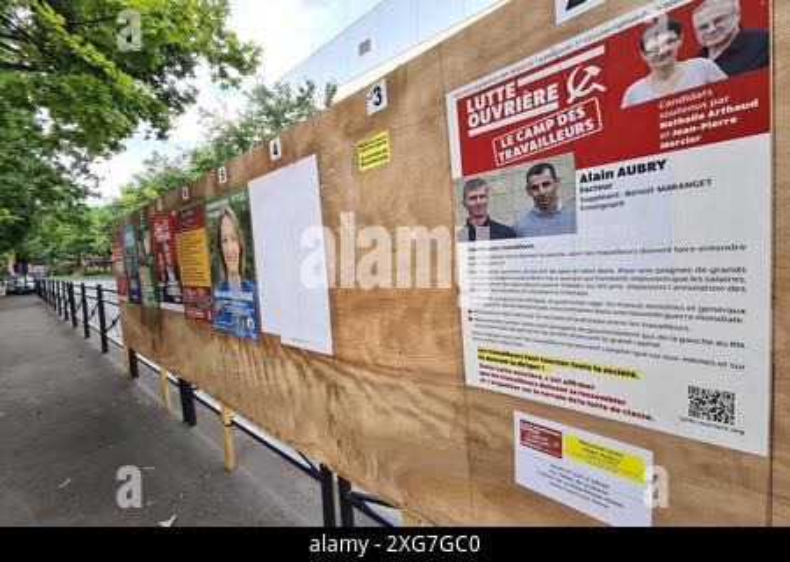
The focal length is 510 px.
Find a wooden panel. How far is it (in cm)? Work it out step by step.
Pixel: (373, 331)
Edges: (351, 478), (362, 95)
Apparent size = sqrt((362 - 351)^2 + (478 - 95)^2) = 383 px
Physical size ≈ 151.4 cm
Distance from the camera = focal length * physical size / apparent size = 510 * 151.4 / 383 = 201.6 cm
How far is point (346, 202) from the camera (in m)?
2.069
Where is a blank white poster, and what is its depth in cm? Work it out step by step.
Pixel: (292, 257)
Edges: (283, 169), (301, 348)
Apparent size = sqrt((301 - 283)^2 + (348 - 169)^2) = 180 px
Physical size ≈ 84.1 cm
Distance from the camera = focal length * physical size / apparent size = 510 * 84.1 / 180 = 238.3 cm
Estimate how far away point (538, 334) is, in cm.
155.7
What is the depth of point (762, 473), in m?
1.263
